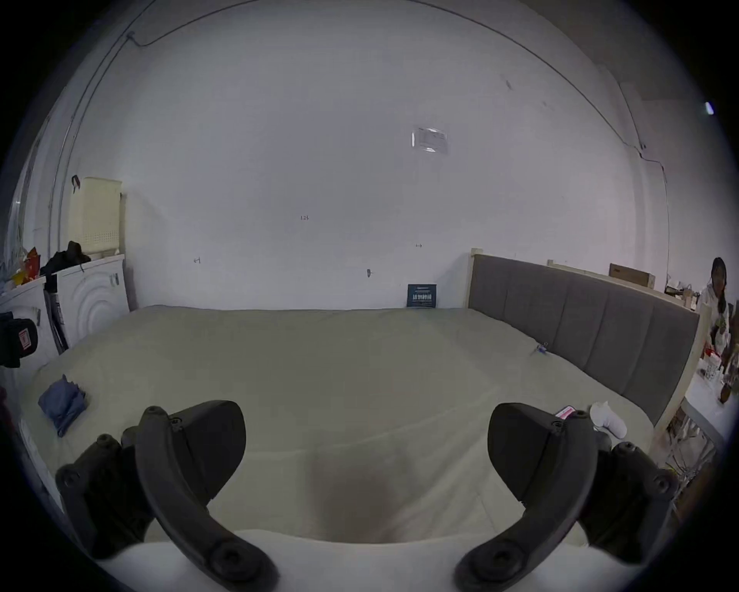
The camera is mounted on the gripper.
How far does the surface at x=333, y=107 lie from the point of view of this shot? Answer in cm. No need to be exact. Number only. 90
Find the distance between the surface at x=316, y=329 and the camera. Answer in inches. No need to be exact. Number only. 33
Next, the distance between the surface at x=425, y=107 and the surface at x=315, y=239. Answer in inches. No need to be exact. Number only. 41
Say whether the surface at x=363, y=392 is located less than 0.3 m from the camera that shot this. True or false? False.
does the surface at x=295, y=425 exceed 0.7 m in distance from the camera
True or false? False.
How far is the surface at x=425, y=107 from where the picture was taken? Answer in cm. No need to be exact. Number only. 96
